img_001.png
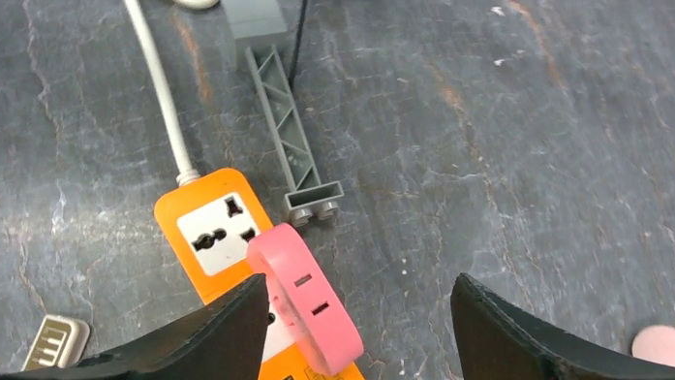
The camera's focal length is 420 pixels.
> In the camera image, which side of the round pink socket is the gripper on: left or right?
left
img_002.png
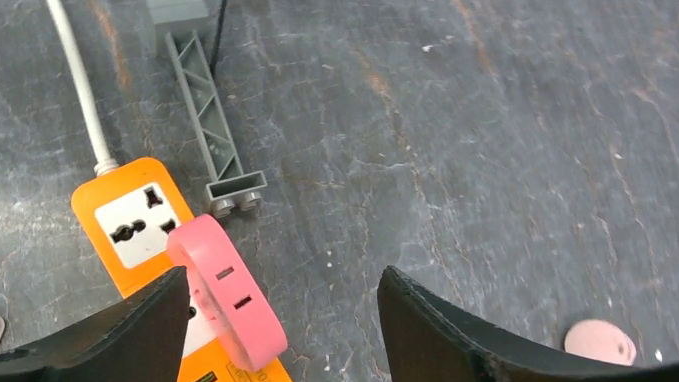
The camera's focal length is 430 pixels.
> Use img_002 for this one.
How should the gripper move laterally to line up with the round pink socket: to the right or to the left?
right
